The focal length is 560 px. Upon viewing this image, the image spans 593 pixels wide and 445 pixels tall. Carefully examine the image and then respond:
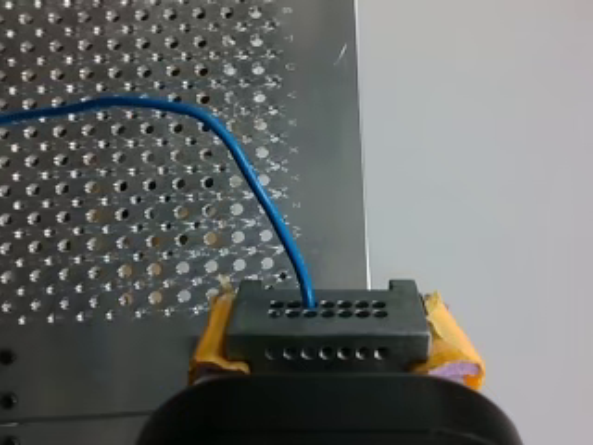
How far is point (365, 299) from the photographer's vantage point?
121 millimetres

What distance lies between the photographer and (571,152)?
41.5 cm

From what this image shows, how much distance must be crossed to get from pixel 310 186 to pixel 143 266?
13.1 centimetres

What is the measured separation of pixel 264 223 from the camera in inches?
15.81

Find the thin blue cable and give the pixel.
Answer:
(247, 162)

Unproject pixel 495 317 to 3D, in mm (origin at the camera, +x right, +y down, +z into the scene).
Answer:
(151, 72, 416)

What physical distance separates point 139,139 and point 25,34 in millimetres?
108

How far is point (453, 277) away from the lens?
1.362 feet

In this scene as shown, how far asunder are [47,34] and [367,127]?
236 millimetres

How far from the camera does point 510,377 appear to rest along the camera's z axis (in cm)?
41.9

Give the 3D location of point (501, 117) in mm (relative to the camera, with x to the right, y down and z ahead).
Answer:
(153, -78, 414)

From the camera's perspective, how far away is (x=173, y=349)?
397mm

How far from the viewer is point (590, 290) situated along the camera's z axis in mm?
415

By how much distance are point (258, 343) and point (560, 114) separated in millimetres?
383

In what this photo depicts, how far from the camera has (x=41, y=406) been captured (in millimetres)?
394
